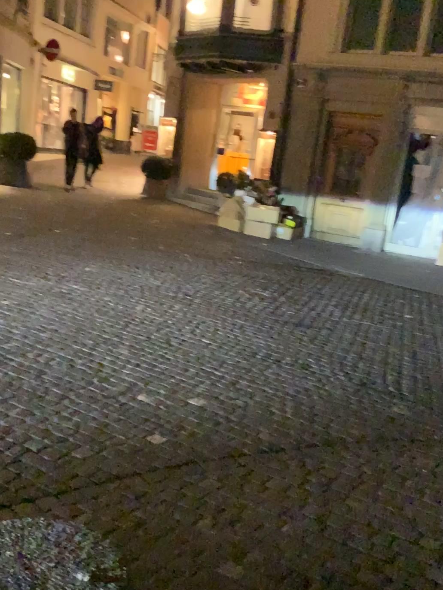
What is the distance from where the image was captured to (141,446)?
10.9 ft

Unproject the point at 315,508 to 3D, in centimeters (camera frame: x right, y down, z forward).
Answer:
(41, 93, 293)

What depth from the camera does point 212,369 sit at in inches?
183

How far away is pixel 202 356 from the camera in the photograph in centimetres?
488

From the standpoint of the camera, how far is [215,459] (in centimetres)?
330

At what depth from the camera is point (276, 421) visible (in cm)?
391

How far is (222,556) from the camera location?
2.46 m

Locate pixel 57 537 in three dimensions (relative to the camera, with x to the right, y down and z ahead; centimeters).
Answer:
(-43, 64, 176)

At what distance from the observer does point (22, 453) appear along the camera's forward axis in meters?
3.06

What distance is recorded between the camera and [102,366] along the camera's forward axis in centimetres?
437

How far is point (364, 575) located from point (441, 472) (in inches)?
47.0

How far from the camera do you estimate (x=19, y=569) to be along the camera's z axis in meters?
1.60

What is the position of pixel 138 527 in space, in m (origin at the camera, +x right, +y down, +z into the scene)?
(-0.32, 0.90, 2.58)
